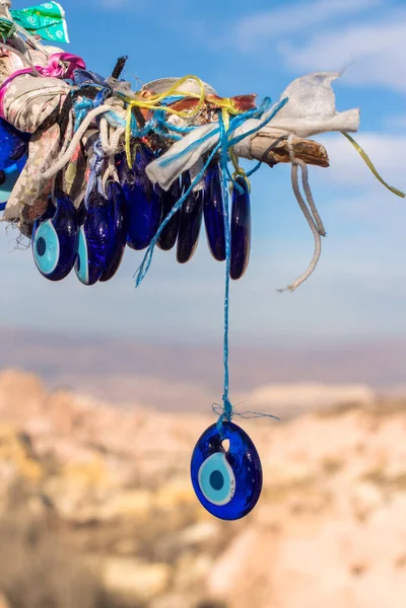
**Question:** what is distance between the blue braided string at (226, 292) and the blue glass amulet at (226, 472)
In inches, please. Roughly is fine.
**Answer:** 4

**Question:** Any idea how wide the blue glass amulet at (226, 472) is? In inches, please. Roughly is fine.
**Answer:** 2

**Question:** At what distance from the camera does the blue braided string at (226, 292) appear? In inches, please. Roughly is fine.
**Answer:** 24

**Question:** how long the blue eye bead with white center at (92, 240) in real life
In inches, please. Roughly is fine.
**Answer:** 2

**Question:** Quick check: how far is the blue eye bead with white center at (92, 240) from the blue glass bead at (241, 230)? In inches, please. Roughly is fine.
**Answer:** 3

**Question:** What's the range from the camera to the blue eye bead with white center at (92, 240)? In inches, please. Roughly is fine.
**Answer:** 25

